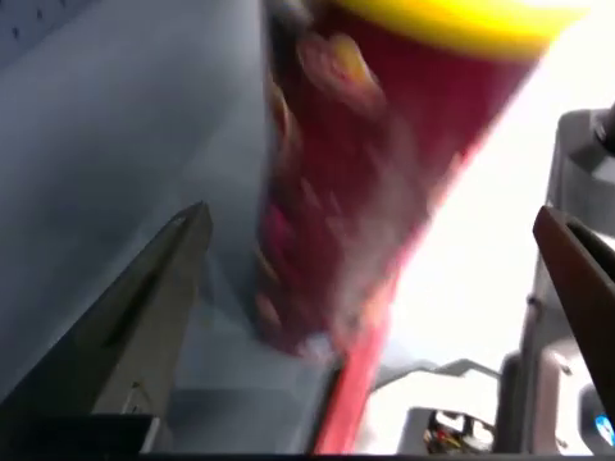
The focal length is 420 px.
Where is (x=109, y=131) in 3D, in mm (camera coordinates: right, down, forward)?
(-132, -66, 294)

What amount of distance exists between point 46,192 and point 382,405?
2.796 feet

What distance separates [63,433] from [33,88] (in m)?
0.310

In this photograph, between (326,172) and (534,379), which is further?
(534,379)

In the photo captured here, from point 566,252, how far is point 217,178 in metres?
0.223

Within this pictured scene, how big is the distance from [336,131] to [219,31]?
12.61 inches

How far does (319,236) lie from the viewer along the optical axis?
126 millimetres

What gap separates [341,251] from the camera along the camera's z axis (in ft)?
0.425

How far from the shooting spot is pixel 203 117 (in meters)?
0.310

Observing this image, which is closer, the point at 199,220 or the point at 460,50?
the point at 460,50

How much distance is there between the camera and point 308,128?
0.321 ft

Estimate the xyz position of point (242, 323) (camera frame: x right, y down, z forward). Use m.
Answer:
(-0.035, 0.052, 0.234)

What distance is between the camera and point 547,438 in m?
0.309

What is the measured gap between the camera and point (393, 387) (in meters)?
0.955

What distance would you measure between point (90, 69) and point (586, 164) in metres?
0.489

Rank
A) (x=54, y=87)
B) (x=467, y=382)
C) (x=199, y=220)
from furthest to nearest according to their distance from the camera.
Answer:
(x=467, y=382), (x=54, y=87), (x=199, y=220)

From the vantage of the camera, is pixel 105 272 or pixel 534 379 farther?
pixel 534 379

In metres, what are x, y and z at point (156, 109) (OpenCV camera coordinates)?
(-0.106, -0.086, 0.309)

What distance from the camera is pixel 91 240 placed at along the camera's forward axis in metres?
0.251

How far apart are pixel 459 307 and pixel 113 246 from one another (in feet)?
3.637

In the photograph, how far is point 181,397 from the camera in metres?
0.211

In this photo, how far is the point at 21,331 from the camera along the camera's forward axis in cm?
22.2

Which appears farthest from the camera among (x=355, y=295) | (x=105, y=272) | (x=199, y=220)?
(x=105, y=272)
